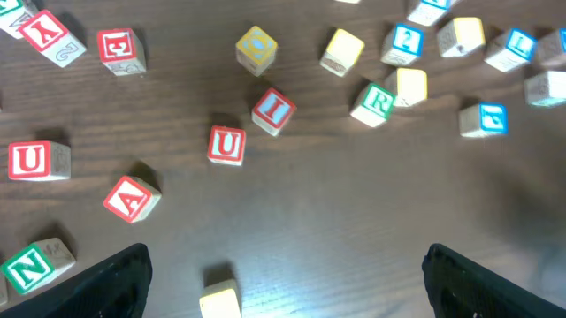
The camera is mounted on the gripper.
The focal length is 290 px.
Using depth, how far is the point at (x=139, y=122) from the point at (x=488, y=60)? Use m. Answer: 0.396 m
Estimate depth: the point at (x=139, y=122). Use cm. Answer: 27.7 cm
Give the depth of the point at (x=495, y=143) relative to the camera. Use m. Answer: 0.330 m
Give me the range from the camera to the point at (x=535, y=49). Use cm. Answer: 35.2 cm
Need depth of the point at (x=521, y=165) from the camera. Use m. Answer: 0.331 m
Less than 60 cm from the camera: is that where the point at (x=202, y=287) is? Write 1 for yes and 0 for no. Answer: 1
